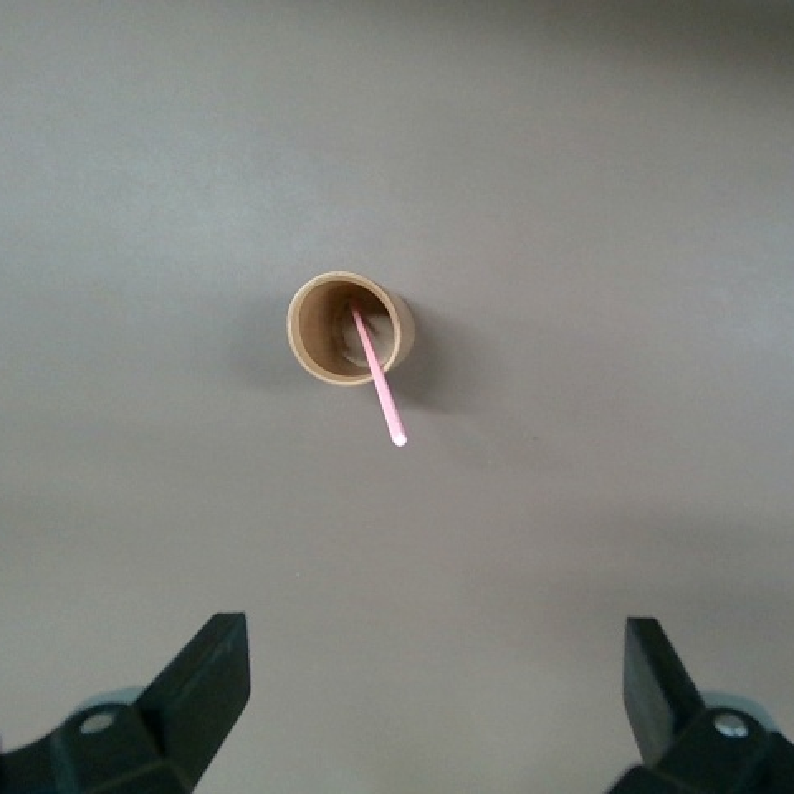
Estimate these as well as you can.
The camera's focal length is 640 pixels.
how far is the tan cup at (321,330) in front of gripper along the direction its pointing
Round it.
Around 38 cm
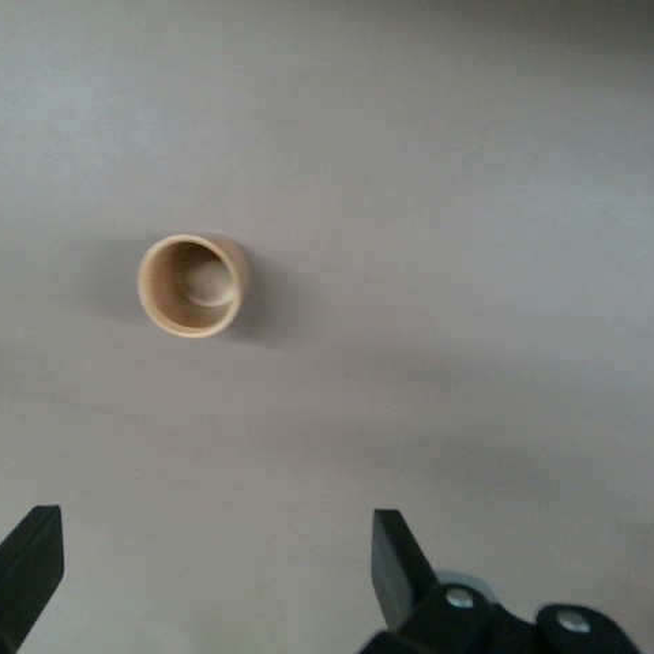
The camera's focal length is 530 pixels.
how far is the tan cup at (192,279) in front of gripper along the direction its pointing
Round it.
Around 38 cm
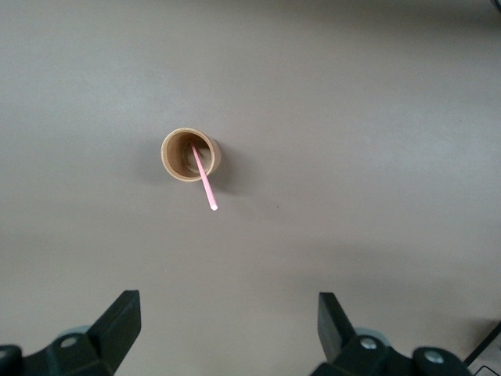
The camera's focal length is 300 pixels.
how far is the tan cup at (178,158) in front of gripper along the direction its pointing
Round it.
Around 38 cm
